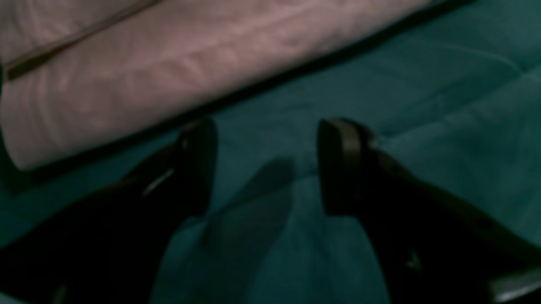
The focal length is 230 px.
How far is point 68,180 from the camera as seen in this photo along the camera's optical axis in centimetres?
12.9

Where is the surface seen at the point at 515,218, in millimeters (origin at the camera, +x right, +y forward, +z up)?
(155, 145, -42)

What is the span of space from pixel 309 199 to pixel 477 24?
14.8 centimetres

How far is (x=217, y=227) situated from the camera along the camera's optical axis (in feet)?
0.44

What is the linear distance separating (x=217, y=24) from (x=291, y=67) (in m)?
0.05

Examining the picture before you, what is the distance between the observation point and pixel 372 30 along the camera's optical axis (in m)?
0.13

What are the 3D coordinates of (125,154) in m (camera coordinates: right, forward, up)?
(-0.085, 0.130, 0.000)

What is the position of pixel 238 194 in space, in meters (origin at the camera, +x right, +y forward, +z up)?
(-0.022, 0.135, -0.023)

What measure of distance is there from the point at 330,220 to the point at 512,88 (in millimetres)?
140

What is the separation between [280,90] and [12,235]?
176 millimetres

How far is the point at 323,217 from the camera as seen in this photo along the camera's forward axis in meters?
0.14

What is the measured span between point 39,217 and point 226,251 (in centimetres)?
10.8

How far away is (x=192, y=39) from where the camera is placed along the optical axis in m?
0.13

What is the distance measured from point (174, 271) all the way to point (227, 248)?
3.4 centimetres

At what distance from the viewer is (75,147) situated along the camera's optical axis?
0.396 ft

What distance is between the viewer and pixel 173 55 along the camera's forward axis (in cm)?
12.5

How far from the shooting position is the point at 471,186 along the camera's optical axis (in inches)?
5.62

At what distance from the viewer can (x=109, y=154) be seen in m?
0.13
